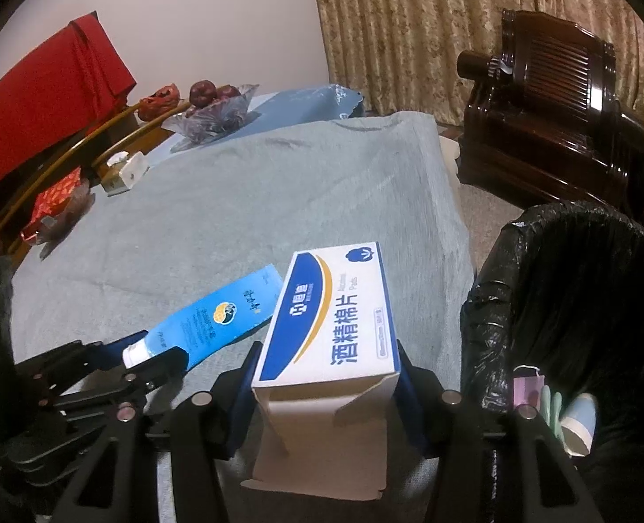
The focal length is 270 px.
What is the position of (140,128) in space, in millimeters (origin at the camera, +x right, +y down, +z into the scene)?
(-884, -661, 989)

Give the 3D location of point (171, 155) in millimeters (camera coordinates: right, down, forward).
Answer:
(-390, -282, 589)

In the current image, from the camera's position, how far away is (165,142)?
764 millimetres

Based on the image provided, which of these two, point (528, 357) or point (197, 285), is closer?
point (197, 285)

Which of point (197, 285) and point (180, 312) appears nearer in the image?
point (180, 312)

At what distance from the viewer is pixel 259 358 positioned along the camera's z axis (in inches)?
3.85

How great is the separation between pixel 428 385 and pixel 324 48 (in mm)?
2729

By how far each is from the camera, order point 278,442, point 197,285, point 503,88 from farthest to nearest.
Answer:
point 503,88
point 197,285
point 278,442

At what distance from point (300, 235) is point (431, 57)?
6.755ft

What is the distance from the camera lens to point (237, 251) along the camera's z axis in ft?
0.777

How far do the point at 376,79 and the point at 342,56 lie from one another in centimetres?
39.9

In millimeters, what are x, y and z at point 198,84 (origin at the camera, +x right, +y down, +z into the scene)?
(-300, -438, 509)

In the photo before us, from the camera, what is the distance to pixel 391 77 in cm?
176.3

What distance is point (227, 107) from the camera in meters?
0.515

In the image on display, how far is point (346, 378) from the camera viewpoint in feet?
0.279

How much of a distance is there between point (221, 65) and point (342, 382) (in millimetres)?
2076

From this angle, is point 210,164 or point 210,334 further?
point 210,164

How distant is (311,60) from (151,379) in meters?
2.571

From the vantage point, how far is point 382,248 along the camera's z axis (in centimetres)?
20.3

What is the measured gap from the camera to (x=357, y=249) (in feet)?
0.506

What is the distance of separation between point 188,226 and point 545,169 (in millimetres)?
1192

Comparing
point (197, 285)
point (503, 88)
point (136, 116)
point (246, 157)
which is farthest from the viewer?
point (136, 116)

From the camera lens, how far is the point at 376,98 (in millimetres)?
1983
